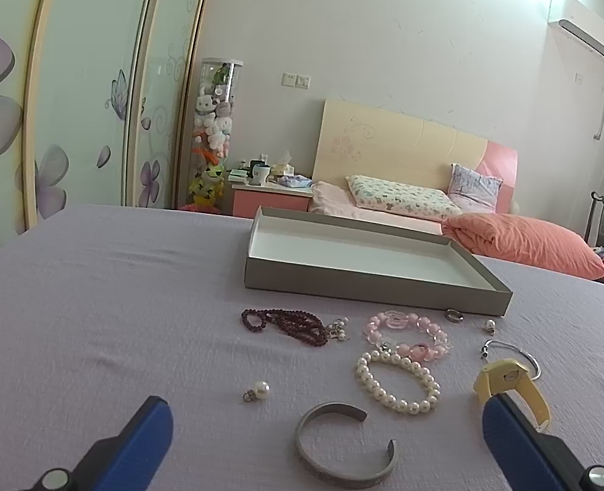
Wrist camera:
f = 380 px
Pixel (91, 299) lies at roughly 13 inches from the camera.
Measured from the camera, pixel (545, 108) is 94 inches away.
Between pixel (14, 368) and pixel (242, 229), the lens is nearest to pixel (14, 368).
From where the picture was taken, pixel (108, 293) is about 13 inches away.
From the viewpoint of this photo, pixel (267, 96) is 90 inches away.
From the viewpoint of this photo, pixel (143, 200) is 70 inches away.
